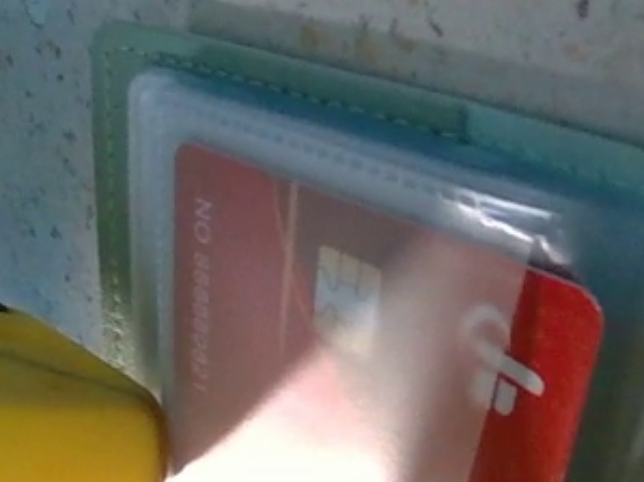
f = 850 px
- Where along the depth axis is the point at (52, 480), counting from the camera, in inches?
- Somewhere near 4.1in.
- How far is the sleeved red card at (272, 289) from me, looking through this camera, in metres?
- 0.101m from the camera.
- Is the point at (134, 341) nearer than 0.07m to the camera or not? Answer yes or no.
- no
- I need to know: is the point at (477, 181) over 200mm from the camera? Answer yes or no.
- no
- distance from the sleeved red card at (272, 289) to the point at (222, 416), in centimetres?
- That's roughly 2.4cm.
